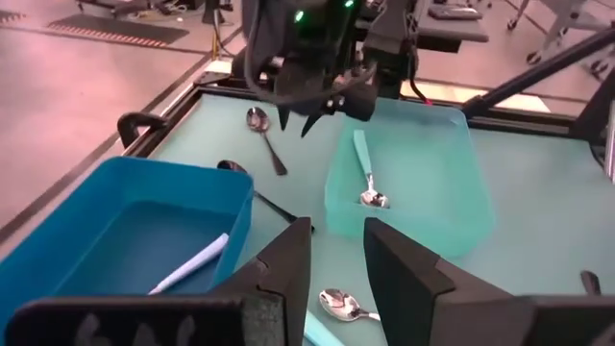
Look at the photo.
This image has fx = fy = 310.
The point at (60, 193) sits 155.6 cm from the camera.
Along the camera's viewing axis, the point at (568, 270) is 35.9 cm out.
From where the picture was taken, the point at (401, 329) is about 7.5 cm away.
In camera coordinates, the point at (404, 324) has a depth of 7.2 cm.
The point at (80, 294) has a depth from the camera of 31.1 cm.
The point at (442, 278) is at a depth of 6.4 cm.
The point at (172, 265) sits 34.2 cm from the camera.
